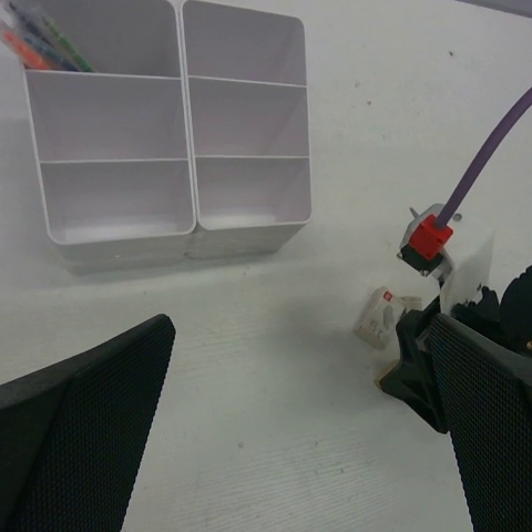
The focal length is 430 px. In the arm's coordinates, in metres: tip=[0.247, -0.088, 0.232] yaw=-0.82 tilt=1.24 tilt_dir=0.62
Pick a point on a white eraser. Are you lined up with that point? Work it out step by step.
White eraser: at (385, 309)
Going straight down, the gripper lands at: (203, 396)
Offset right in the image ≈ 0.162 m
Offset up in the image ≈ 0.086 m
Image right, in the arm's axes = (cos(yaw), sin(yaw)) = (cos(-0.82), sin(-0.82)) = (0.682, -0.731)
Image up, in the arm's axes = (-sin(yaw), cos(yaw)) = (0.731, 0.682)
Move = offset right * image right + offset up * image up = 0.162 * (0.682, -0.731) + 0.086 * (0.731, 0.682) = (0.173, -0.060) m
New position = tip + move = (0.247, -0.088) + (0.173, -0.060) = (0.420, -0.148) m
Distance to move = sqrt(0.173^2 + (-0.060)^2) = 0.183 m
Lined up (within 0.02 m)? 0.183 >= 0.02, so no
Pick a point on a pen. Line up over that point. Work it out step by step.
Pen: at (30, 58)
Going straight down, the gripper lands at: (203, 396)
Offset right in the image ≈ -0.136 m
Offset up in the image ≈ 0.179 m
Image right, in the arm's axes = (cos(yaw), sin(yaw)) = (cos(-0.82), sin(-0.82)) = (0.682, -0.731)
Image up, in the arm's axes = (-sin(yaw), cos(yaw)) = (0.731, 0.682)
Move = offset right * image right + offset up * image up = -0.136 * (0.682, -0.731) + 0.179 * (0.731, 0.682) = (0.038, 0.221) m
New position = tip + move = (0.247, -0.088) + (0.038, 0.221) = (0.285, 0.133) m
Distance to move = sqrt(0.038^2 + 0.221^2) = 0.224 m
Already lined up (within 0.02 m)? 0.224 >= 0.02, so no
